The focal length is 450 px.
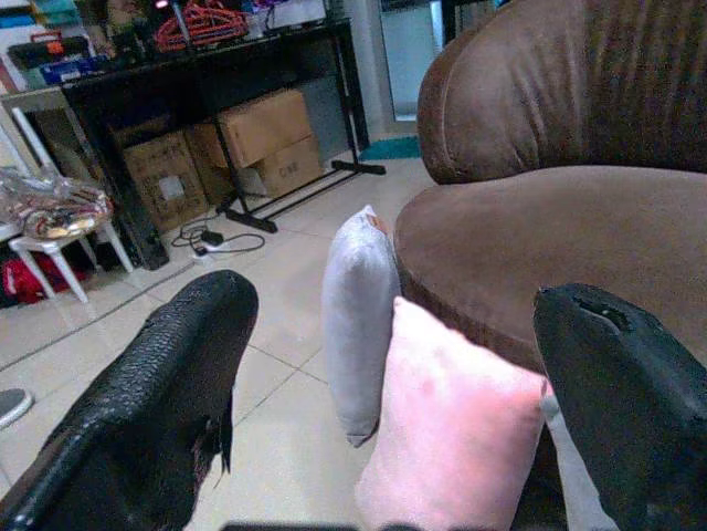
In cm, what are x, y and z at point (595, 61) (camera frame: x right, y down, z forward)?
(43.2, -37.5, 81.7)

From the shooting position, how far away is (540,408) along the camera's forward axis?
48.5cm

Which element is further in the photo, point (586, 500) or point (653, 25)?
point (653, 25)

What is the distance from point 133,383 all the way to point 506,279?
570 mm

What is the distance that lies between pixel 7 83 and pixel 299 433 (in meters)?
1.86

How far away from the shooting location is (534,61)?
0.85 meters

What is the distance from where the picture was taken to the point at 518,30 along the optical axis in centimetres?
85.0

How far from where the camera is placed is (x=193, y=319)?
2.94 inches

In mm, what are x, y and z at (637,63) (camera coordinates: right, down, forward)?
(484, -353, 777)

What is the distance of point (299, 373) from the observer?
1082 mm

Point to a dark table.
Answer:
[209,55]

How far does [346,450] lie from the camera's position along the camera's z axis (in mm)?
870

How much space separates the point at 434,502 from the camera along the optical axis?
561 millimetres

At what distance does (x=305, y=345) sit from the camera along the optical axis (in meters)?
1.17

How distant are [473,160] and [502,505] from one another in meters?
0.61

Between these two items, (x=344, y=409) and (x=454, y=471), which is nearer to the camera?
(x=454, y=471)

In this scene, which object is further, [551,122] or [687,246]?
[551,122]

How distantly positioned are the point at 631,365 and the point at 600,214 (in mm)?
659
